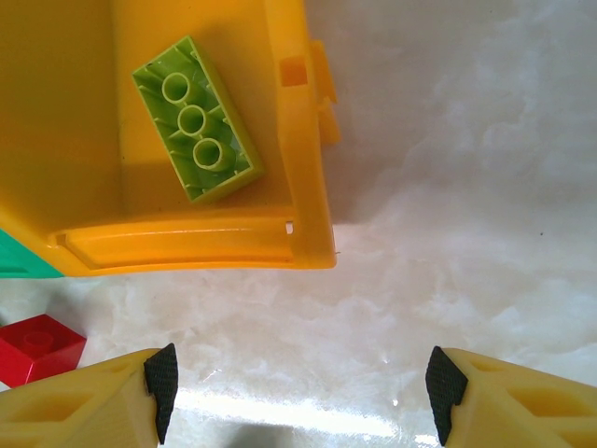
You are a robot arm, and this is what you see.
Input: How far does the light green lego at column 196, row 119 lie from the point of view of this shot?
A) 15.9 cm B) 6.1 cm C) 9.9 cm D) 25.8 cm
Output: A
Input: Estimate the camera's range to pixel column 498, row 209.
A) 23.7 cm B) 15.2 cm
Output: B
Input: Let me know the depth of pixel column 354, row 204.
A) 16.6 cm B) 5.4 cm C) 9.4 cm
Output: A
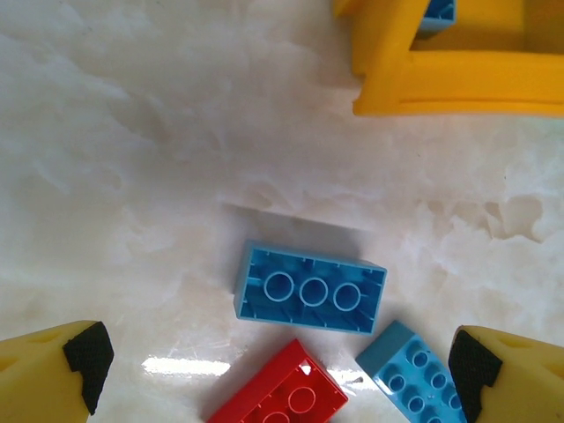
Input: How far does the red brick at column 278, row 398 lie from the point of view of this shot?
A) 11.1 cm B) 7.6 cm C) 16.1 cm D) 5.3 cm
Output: C
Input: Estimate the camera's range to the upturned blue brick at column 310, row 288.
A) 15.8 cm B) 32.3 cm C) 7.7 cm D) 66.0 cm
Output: A
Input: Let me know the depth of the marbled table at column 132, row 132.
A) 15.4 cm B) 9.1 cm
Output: A
